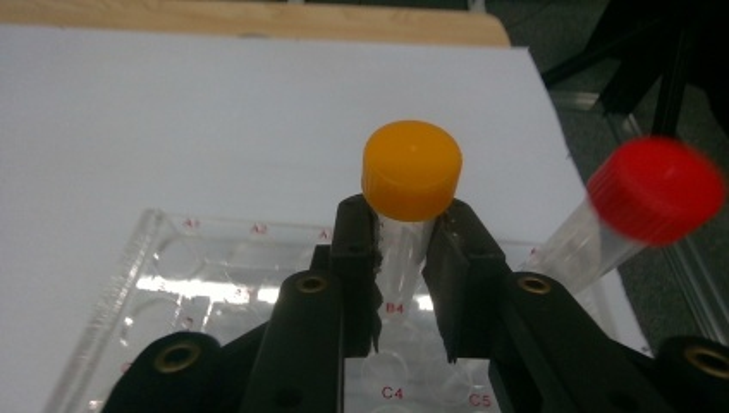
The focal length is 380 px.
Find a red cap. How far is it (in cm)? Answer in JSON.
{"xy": [657, 195], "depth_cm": 7.3}
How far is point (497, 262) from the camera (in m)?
0.072
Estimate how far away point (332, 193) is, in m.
0.227
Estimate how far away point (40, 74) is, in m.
0.281
